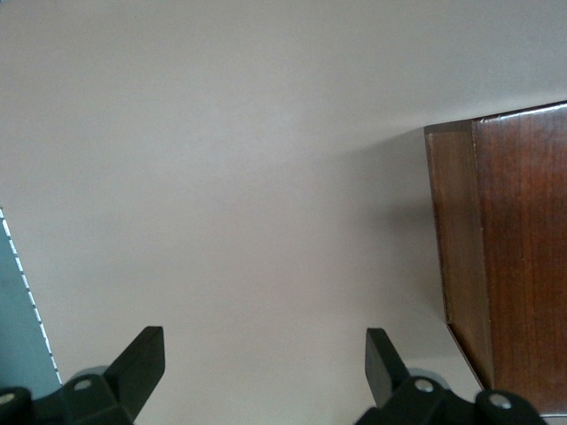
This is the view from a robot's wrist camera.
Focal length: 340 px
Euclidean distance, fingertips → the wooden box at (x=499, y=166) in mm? Approx. 305 mm
